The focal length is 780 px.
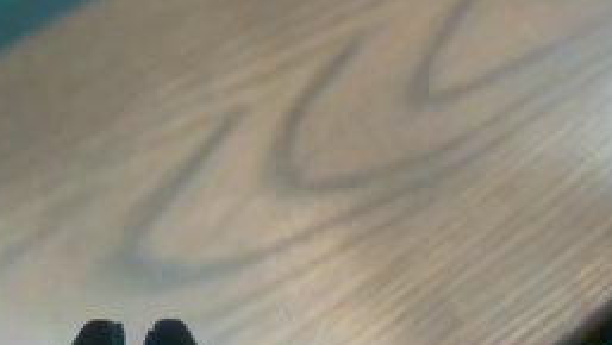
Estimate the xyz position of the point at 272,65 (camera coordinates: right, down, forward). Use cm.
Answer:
(-1.9, -5.9, 42.6)

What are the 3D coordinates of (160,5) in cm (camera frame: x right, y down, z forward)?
(-7.7, -8.9, 40.4)

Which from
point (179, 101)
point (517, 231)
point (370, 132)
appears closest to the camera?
point (179, 101)

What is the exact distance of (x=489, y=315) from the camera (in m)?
0.460

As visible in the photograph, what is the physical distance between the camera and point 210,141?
40.7cm

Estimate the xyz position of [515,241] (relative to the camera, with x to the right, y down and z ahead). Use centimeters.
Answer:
(11.2, 3.6, 47.3)

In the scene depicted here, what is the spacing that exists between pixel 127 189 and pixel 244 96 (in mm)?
81

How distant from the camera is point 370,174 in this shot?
1.449ft

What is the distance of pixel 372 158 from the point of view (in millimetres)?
443

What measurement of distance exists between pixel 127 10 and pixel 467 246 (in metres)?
0.226

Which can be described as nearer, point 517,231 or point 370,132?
point 370,132

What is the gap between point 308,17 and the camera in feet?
1.439

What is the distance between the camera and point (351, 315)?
0.427m

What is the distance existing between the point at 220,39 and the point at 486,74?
162mm

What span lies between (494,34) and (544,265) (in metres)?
0.134

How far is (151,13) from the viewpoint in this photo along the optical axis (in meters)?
0.402

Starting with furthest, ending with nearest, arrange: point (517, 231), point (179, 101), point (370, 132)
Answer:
point (517, 231), point (370, 132), point (179, 101)

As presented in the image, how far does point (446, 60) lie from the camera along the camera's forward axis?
18.52 inches

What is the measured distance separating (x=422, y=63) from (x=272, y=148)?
10.7cm

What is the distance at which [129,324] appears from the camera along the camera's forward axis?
0.379m

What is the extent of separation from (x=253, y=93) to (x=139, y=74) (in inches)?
2.49
